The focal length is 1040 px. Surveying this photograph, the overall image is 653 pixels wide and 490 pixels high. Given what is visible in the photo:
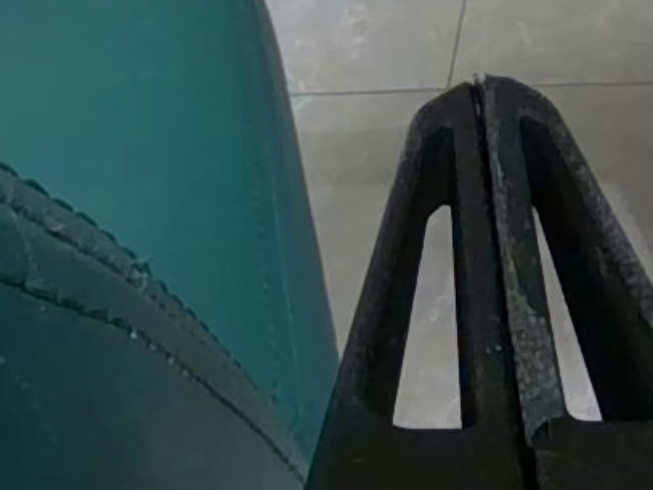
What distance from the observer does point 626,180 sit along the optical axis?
1.046 metres

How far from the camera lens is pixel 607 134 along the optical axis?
3.632ft

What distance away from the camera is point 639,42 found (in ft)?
3.965

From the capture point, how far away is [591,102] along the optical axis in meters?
1.151

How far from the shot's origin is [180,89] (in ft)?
1.047

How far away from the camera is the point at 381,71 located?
1276 millimetres

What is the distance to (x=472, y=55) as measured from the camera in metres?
1.255

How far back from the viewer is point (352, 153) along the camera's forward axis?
1179mm
